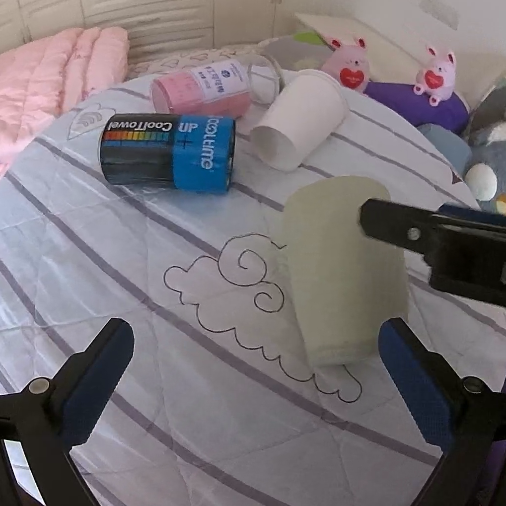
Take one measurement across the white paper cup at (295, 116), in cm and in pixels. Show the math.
Real span ~ 5.8 cm
Endpoints: (275, 99), (323, 141)
Span in the image = sqrt((323 - 275)**2 + (141 - 99)**2) = 64 px
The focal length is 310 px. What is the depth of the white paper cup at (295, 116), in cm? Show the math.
Depth = focal length * real span / span in the image = 310 * 5.8 / 64 = 28.1 cm
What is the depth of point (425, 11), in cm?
92.8
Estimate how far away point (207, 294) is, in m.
0.208
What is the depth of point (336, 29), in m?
1.256
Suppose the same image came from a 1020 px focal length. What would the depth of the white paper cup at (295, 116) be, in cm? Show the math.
Depth = focal length * real span / span in the image = 1020 * 5.8 / 64 = 92.4 cm
